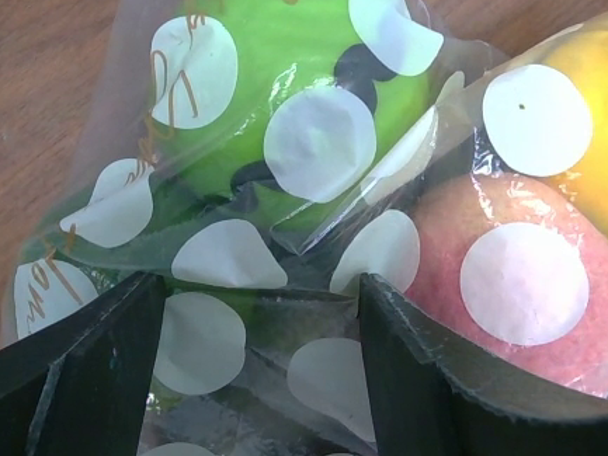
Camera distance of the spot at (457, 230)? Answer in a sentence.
I'd say 135 millimetres.
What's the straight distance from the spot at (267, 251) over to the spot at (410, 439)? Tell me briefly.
Somewhere around 57 millimetres.
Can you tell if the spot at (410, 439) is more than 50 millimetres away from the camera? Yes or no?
yes
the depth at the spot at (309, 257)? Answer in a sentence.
I'd say 135 millimetres.
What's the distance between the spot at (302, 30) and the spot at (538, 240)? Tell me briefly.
Roughly 75 millimetres in a straight line.
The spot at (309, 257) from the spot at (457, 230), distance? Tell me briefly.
~37 millimetres
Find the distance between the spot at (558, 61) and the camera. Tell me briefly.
138 millimetres or so.
